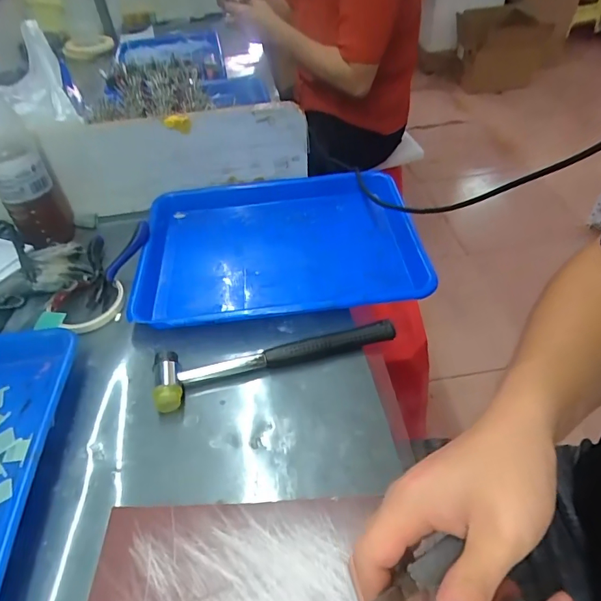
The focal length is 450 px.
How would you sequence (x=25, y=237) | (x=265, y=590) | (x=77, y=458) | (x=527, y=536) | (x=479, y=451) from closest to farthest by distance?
(x=527, y=536), (x=479, y=451), (x=265, y=590), (x=77, y=458), (x=25, y=237)

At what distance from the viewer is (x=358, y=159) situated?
1020mm

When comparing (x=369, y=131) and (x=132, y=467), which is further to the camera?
(x=369, y=131)

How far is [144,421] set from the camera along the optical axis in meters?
0.419

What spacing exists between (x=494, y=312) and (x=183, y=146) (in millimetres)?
1214

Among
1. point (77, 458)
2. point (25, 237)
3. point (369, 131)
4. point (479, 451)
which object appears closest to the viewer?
point (479, 451)

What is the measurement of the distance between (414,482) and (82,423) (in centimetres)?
30.3

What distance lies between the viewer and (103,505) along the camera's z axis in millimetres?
359

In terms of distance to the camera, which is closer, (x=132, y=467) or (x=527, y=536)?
(x=527, y=536)

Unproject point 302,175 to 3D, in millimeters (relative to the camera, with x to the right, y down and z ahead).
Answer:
(2, -180, 645)

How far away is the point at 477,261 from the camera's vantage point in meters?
1.500

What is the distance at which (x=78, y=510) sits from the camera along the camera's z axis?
1.159 ft

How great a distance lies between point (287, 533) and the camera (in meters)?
0.341

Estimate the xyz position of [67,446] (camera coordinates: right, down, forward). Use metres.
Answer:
(-0.204, 0.128, 0.392)

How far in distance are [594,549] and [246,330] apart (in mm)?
352

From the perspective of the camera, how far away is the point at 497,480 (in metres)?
0.235

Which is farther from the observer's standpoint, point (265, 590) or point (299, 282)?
point (299, 282)

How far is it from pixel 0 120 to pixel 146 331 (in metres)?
0.287

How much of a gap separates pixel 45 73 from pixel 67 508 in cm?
58.5

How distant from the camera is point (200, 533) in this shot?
346 mm

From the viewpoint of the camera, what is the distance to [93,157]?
22.38 inches

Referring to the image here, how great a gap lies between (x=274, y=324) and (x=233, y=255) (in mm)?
138

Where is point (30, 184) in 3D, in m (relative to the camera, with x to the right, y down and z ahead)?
(-0.314, -0.135, 0.522)
